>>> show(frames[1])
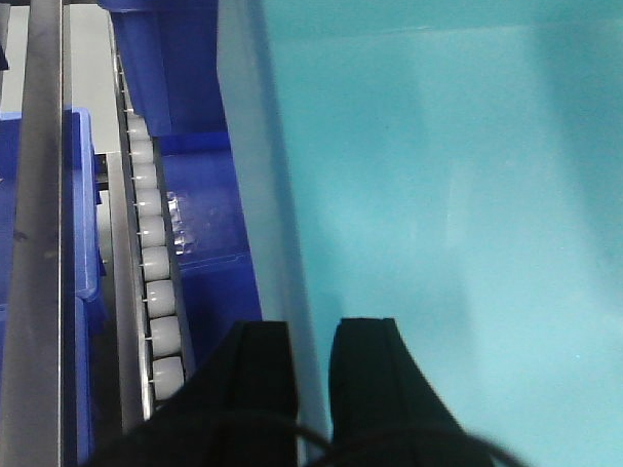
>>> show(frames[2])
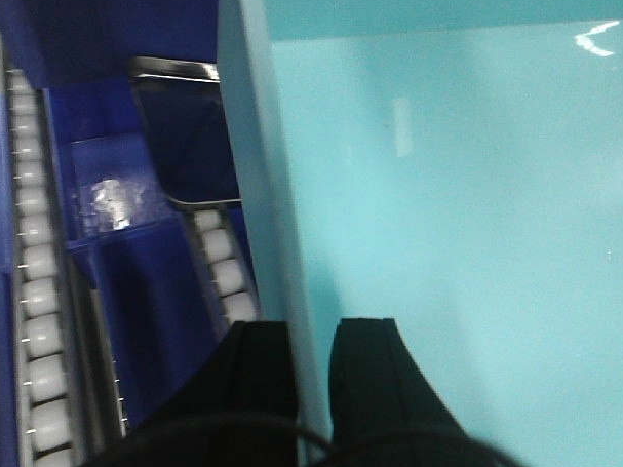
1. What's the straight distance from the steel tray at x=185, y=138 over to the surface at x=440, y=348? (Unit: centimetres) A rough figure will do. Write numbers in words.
thirty-eight centimetres
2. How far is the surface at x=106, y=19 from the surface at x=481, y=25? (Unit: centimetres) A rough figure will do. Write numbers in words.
thirty-seven centimetres
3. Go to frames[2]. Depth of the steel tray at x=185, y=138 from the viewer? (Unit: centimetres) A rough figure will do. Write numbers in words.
fifty centimetres
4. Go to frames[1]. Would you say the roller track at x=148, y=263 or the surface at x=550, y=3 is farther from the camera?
the roller track at x=148, y=263
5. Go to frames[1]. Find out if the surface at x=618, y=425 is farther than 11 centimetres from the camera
yes
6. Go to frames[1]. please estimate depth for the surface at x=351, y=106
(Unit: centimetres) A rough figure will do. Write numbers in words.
twenty-two centimetres
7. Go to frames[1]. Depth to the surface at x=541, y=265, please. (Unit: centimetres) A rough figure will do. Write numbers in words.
twenty-two centimetres
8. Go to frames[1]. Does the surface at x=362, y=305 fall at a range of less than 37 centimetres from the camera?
yes
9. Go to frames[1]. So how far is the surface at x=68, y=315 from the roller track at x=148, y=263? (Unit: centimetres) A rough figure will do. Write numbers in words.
ten centimetres
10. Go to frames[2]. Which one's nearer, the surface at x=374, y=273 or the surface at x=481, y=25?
the surface at x=374, y=273
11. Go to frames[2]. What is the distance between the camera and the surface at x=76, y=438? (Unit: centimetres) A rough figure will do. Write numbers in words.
thirty-six centimetres
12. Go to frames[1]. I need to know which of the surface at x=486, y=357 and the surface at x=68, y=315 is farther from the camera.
the surface at x=68, y=315
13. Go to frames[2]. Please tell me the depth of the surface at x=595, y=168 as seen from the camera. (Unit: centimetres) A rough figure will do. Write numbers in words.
twenty-three centimetres
